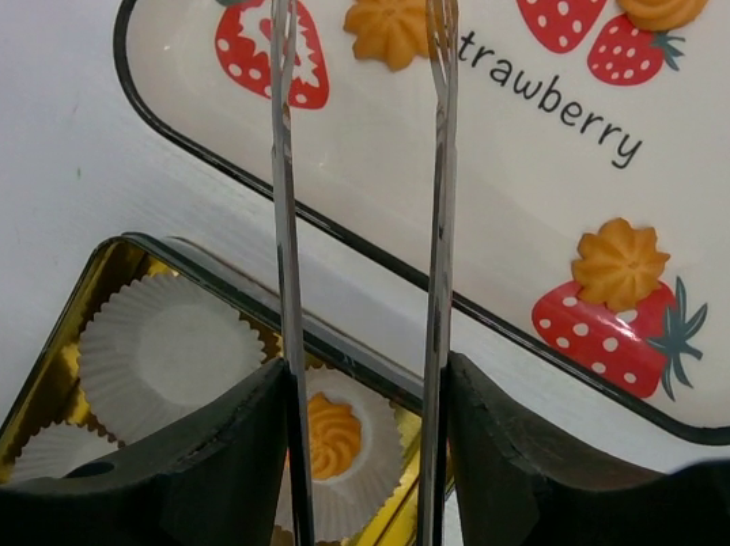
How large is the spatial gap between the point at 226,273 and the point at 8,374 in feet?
0.426

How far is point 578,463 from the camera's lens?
2.81 inches

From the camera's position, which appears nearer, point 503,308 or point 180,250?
point 180,250

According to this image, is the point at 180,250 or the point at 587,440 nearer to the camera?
the point at 180,250

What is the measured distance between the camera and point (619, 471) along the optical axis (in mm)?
67

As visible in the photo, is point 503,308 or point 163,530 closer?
point 163,530

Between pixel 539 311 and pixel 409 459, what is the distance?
3.61 inches

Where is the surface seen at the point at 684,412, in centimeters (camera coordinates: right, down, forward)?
(15.3, 6.7, 24.7)

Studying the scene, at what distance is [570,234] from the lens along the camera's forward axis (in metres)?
0.249

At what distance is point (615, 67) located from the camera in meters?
0.242

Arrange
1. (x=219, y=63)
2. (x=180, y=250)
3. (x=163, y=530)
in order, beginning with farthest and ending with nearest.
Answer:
(x=219, y=63) → (x=180, y=250) → (x=163, y=530)

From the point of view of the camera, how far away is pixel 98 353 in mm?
242

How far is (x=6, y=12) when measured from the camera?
0.842ft

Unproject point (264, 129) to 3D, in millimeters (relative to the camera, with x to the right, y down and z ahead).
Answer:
(-46, -66, 251)

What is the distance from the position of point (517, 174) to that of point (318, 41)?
0.357ft

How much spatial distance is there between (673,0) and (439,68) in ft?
0.340

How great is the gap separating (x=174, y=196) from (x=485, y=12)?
166 mm

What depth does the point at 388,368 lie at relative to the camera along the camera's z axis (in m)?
0.242

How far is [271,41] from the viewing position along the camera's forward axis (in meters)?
0.248

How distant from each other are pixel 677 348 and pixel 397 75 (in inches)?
7.29

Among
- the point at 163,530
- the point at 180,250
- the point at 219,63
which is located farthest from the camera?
the point at 219,63

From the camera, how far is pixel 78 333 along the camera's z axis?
22.8 centimetres

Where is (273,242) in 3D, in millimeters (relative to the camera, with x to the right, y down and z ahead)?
(-43, -14, 258)
